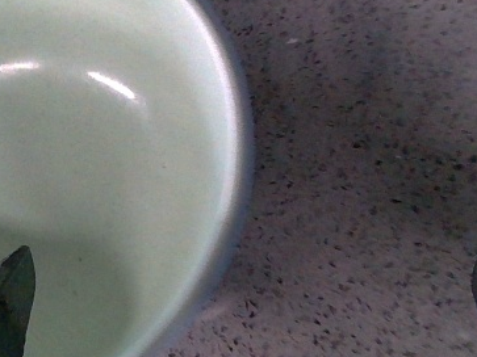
fingers to the green bowl @ <4, 85> forward along the approach axis	0.11 m.
the green bowl @ <4, 85> lateral position vs fingertips	Left by 0.08 m.
